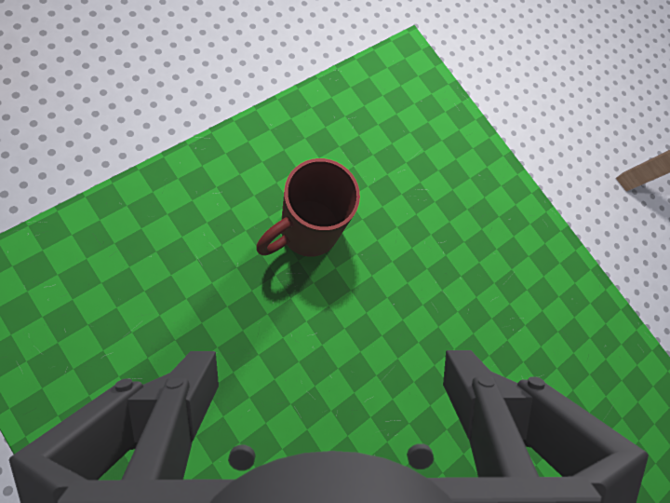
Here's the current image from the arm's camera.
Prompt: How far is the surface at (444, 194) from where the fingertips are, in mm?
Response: Estimated at 382 millimeters.

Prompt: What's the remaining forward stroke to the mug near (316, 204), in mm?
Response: Looks like 320 millimeters.

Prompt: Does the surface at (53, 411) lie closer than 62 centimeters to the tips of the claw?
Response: Yes.

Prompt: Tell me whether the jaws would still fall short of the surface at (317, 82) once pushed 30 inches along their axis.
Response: No.

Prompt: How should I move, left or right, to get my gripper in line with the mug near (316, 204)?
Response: For the mug near (316, 204), it's left.

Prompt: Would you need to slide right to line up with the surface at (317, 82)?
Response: No.

